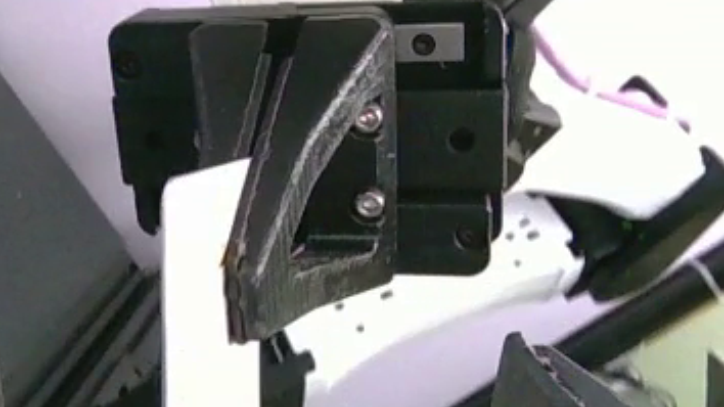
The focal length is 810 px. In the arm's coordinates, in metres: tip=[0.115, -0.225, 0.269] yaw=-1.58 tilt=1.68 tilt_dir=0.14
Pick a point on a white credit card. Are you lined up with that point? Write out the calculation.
White credit card: at (211, 375)
Going straight down, the gripper lands: below the picture
Gap right in the picture ≈ 0.009 m
Gap up in the picture ≈ 0.026 m
Picture right, in the arm's axes = (cos(yaw), sin(yaw)) = (cos(-1.58), sin(-1.58)) = (-0.009, -1.000)
Picture up, in the arm's axes = (-sin(yaw), cos(yaw)) = (1.000, -0.009)
Move = gap right * picture right + gap up * picture up = 0.009 * (-0.009, -1.000) + 0.026 * (1.000, -0.009) = (0.026, -0.009) m
Goal = tip + move = (0.115, -0.225) + (0.026, -0.009) = (0.141, -0.234) m
Distance to move = sqrt(0.026^2 + (-0.009)^2) = 0.028 m
Lined up (within 0.02 m)? 0.028 >= 0.02, so no
